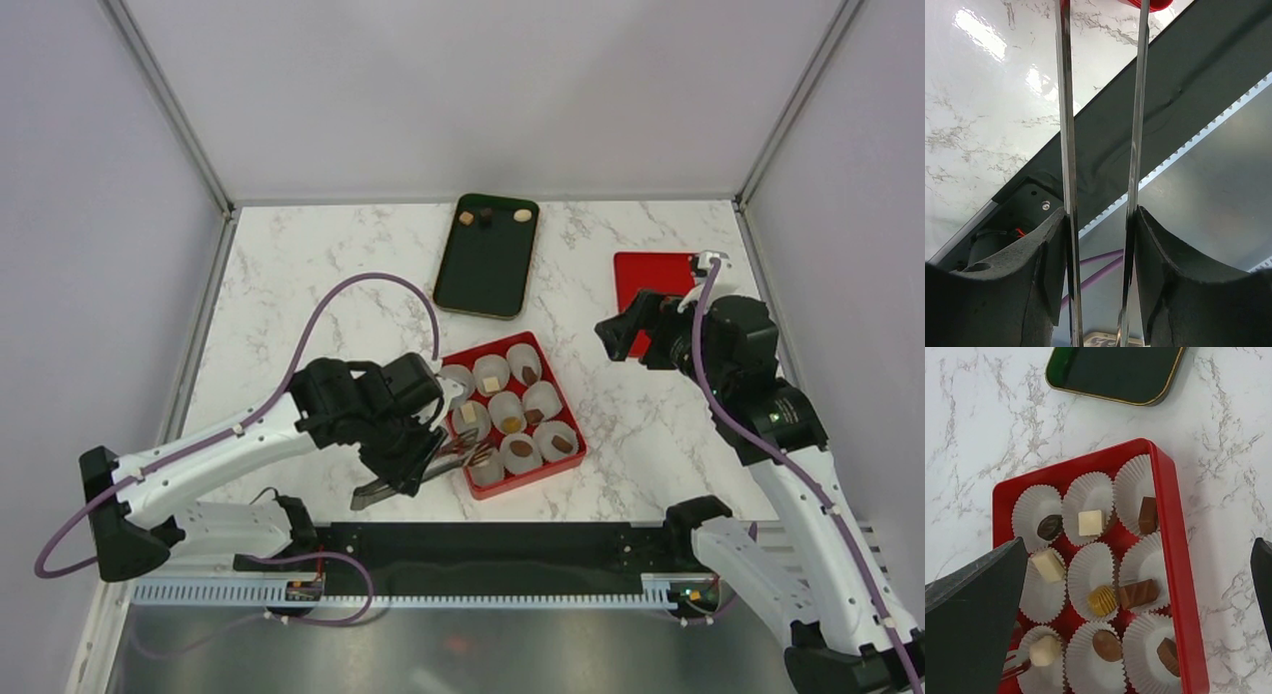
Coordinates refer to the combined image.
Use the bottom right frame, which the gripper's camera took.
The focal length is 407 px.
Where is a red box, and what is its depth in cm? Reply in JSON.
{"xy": [1183, 586], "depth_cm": 36.7}
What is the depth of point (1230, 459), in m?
0.418
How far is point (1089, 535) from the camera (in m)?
0.443
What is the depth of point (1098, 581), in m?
0.435
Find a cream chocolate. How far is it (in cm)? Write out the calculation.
Location: (1042, 650)
Endpoints: (1037, 640), (1053, 663)
Apparent size = sqrt((1053 - 1037)^2 + (663 - 640)^2) = 28 px
True size: about 2.9 cm
Distance from the camera = focal length * true size / apparent size = 407 * 2.9 / 28 = 42.2 cm
